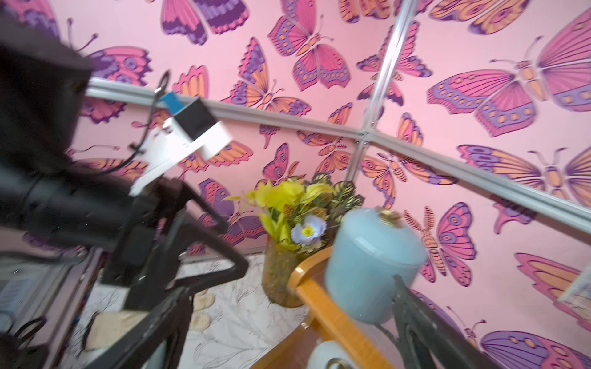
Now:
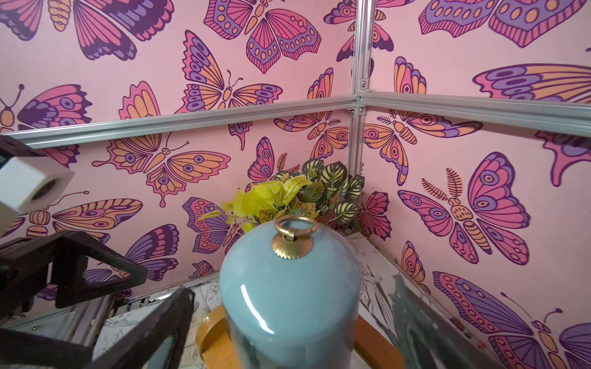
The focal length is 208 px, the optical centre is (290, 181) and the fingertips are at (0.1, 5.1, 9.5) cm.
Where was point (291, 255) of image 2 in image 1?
[393, 226]
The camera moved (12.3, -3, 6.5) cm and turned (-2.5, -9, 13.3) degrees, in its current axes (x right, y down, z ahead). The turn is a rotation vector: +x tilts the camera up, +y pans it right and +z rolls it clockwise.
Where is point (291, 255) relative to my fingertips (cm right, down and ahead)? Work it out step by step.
Same point in image 1: (393, 226)
Lens distortion: small
Without the rotation = (393, 226) rotated by (2.5, 9, -13.3) degrees = (444, 190)
Parallax in x = 444 - 291 = 153 px
Pixels from centre = 444 - 290 = 154 px
Depth = (focal length * move right - pixels from centre * move ahead) / parallax = (208 * 12.3 - 154 * 6.5) / 153 = (2558.4 - 1001) / 153 = 1557.4 / 153 = 10.2 cm
Right of the camera ≈ 0.0 cm
Down from the camera ≈ 3.4 cm
Offset = (right, down, depth) - fingertips = (0.0, 3.4, 10.2) - (0.1, 5.1, 9.5) = (-0.1, -1.7, 0.7) cm
Is that point where the fingertips would close? maybe
